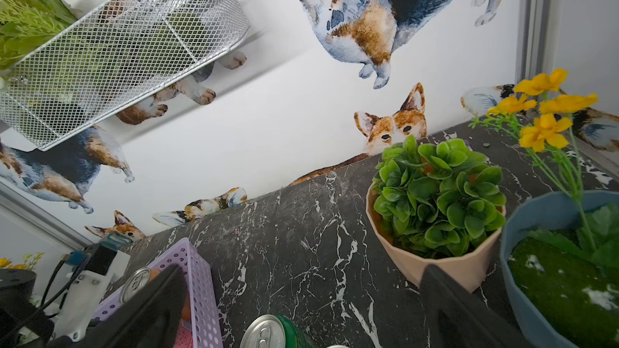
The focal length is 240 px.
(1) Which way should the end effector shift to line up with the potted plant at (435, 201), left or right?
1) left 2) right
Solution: 2)
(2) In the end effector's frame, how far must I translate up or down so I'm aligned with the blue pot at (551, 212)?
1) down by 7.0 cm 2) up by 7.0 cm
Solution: 1)
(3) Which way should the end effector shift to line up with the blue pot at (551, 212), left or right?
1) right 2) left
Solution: 1)
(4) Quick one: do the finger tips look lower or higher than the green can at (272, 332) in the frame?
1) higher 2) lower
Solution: 1)
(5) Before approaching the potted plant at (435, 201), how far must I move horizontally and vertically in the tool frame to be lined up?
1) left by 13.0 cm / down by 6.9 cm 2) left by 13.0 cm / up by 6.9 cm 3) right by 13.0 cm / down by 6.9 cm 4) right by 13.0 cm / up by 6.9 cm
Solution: 3)
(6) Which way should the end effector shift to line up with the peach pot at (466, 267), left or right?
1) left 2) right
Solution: 2)
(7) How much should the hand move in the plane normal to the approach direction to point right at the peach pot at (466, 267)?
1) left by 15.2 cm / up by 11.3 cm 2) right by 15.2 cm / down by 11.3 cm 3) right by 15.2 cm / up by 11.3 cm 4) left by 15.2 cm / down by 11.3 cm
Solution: 2)
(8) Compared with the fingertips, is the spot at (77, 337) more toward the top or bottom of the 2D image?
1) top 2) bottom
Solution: 2)
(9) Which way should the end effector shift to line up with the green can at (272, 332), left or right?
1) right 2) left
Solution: 2)
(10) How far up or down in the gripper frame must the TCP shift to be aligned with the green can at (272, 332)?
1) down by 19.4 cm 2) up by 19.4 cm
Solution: 1)
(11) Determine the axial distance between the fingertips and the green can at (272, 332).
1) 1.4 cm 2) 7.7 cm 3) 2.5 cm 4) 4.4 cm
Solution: 2)
